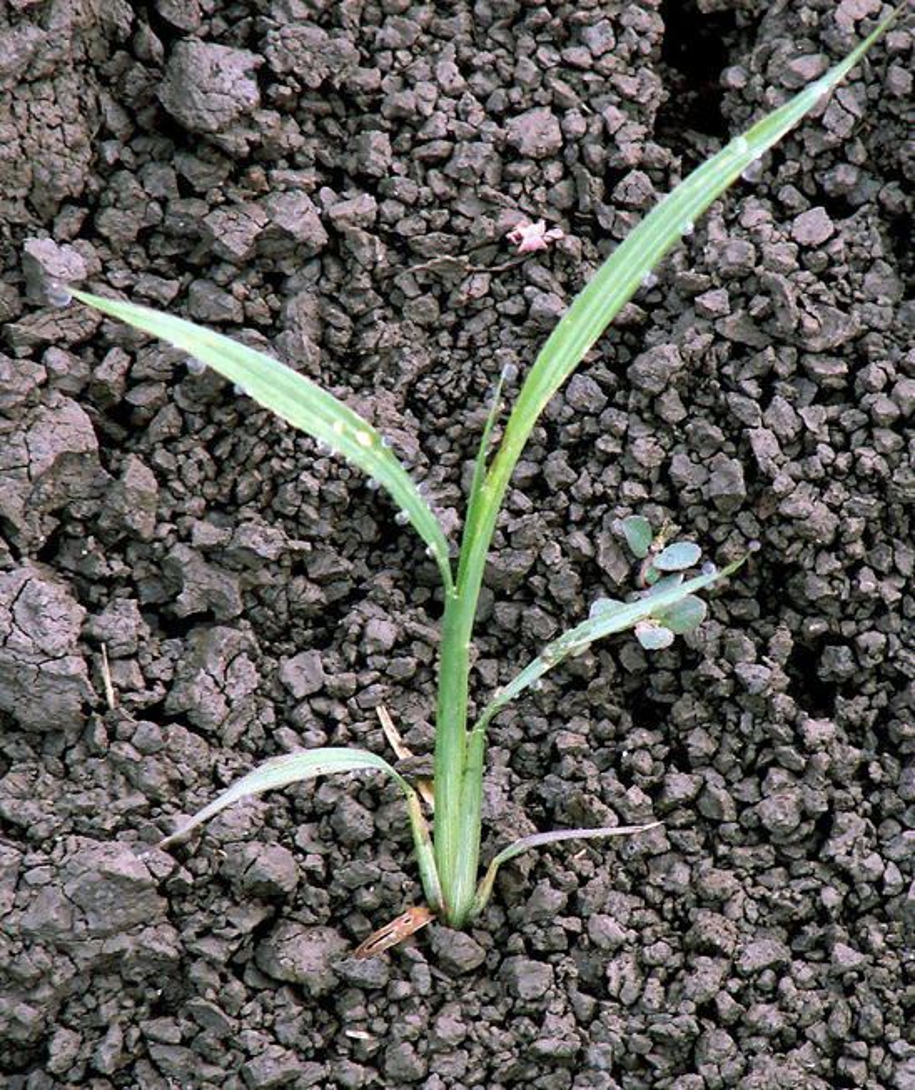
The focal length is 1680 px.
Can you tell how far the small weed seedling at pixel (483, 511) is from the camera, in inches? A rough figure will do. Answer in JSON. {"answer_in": 11}
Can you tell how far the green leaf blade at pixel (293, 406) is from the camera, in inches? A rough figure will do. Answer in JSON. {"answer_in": 11}
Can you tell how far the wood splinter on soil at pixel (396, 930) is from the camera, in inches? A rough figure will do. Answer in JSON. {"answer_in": 12}
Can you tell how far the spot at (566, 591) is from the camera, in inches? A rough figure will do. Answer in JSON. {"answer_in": 13}
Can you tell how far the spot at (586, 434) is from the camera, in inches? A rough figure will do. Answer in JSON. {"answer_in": 13}
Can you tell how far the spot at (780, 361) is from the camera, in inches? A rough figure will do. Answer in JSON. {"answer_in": 13}
